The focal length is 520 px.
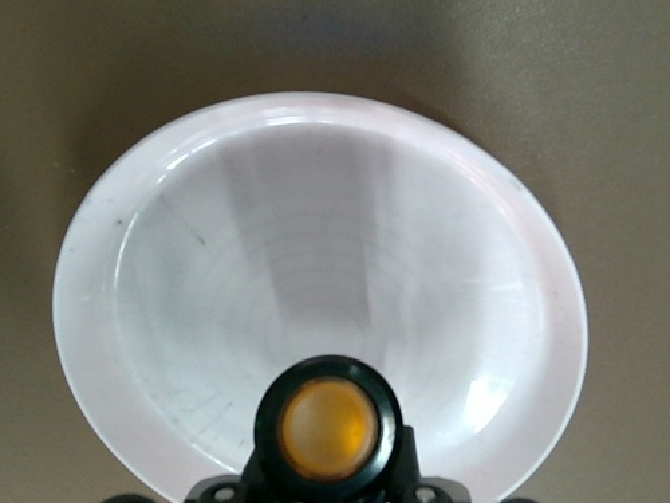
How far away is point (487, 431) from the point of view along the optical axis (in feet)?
0.645

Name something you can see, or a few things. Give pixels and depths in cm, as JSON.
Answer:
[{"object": "orange switch", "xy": [327, 429], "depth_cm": 12.9}]

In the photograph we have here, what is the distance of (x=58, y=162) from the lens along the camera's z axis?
18.2 cm

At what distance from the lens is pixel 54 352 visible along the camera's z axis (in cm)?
21.3

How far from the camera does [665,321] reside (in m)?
0.179

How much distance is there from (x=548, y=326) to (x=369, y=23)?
0.115 m

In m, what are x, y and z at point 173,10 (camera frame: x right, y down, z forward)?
(-0.047, -0.071, 0.159)

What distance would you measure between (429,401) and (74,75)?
6.53 inches

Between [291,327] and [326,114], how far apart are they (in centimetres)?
7.8

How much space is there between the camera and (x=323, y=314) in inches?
7.40

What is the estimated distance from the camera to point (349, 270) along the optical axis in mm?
180

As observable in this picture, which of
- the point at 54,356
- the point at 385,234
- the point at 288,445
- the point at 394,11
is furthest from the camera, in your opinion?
the point at 54,356

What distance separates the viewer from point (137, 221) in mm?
177

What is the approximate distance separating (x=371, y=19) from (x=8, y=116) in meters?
0.121

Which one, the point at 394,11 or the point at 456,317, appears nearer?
the point at 394,11

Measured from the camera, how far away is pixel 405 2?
0.494ft

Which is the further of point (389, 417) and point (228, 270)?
point (228, 270)

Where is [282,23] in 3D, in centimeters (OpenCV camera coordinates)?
(-1.5, -6.7, 15.7)
